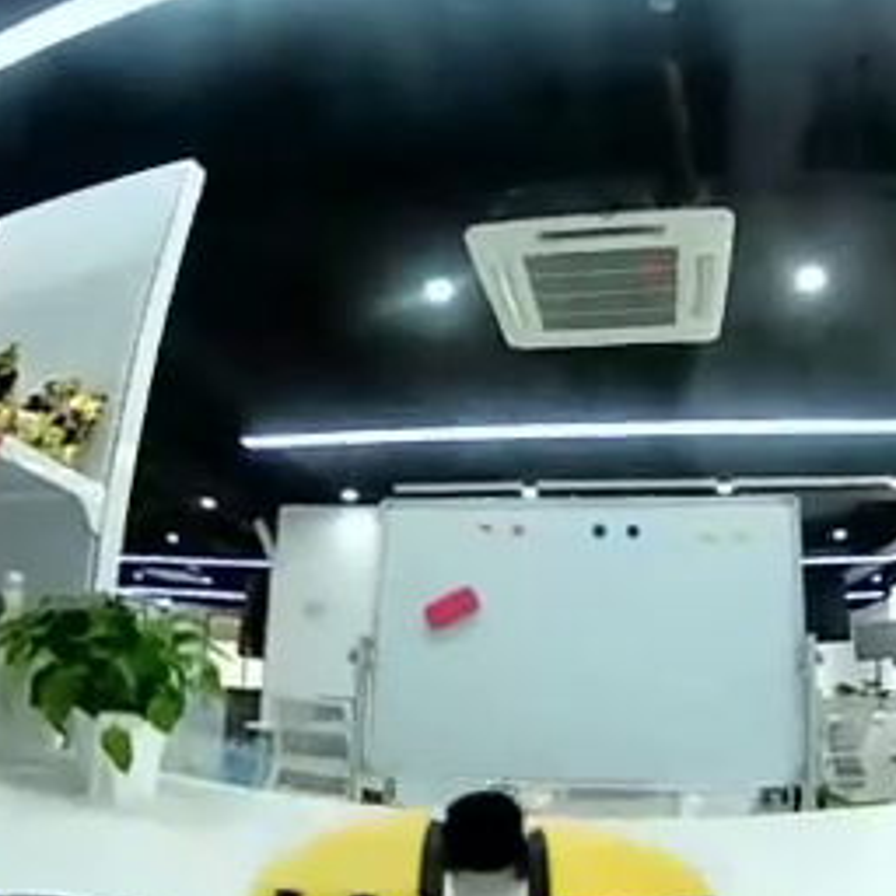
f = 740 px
[request] Suppose a depth sensor's output is colored so far things are bright and near things are dark. Which of the air-conditioning vent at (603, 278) or the plant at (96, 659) shows up darker?
[reply] the plant
[request] Is the list [the air-conditioning vent, the plant] already sorted by image x from largest to smallest, with x growing rightward?
[reply] yes
[request] If the plant gets picked up only if it is not farther from the camera than the air-conditioning vent, does the plant get picked up?
[reply] yes
[request] Cropping in from just one edge, from which edge, bottom or top, would the air-conditioning vent survive longer than the plant?
[reply] bottom
[request] Pick the item nearer the photo's right edge: the plant or the air-conditioning vent?
[reply] the air-conditioning vent
[request] If the whiteboard at (635, 645) were shoved to the right across the picture, would it head toward the middle or the edge?
[reply] the edge
